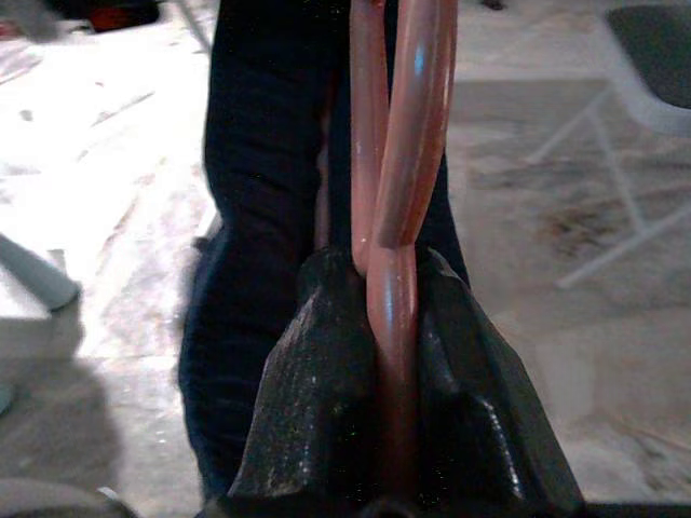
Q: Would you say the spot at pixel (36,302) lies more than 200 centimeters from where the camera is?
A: no
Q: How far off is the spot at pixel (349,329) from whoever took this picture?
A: 6.3 centimeters
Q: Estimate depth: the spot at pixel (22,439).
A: 84.1 centimeters
